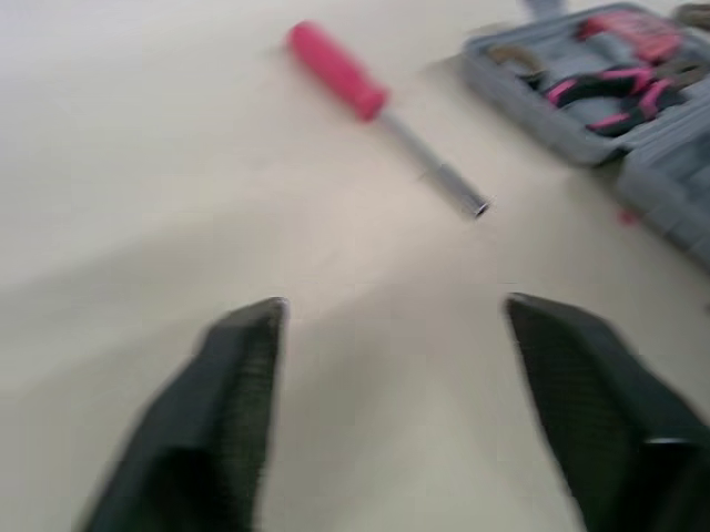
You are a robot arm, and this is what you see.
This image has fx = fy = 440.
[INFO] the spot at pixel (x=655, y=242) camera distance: 19.7 centimeters
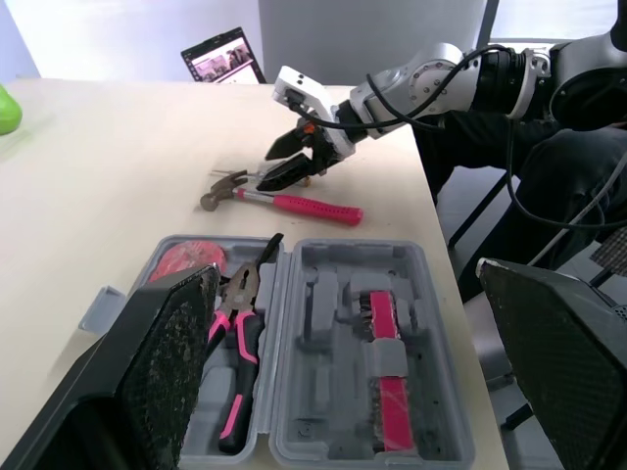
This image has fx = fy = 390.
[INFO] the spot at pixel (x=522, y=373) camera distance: 8.1 centimeters
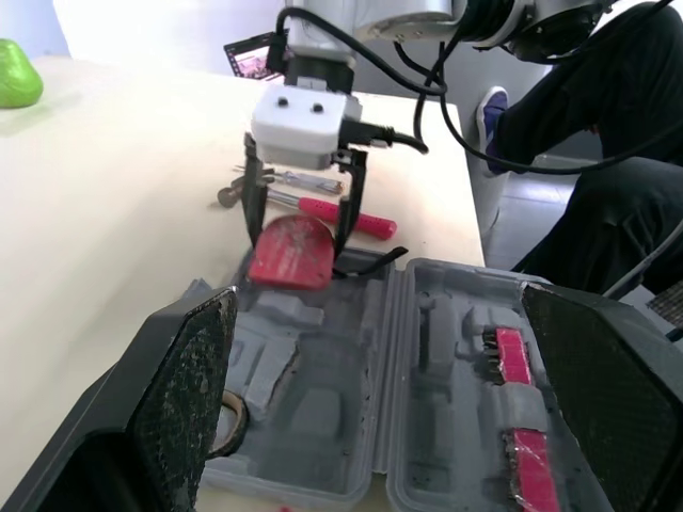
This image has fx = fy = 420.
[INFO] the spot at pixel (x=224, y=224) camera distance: 36.5 centimeters
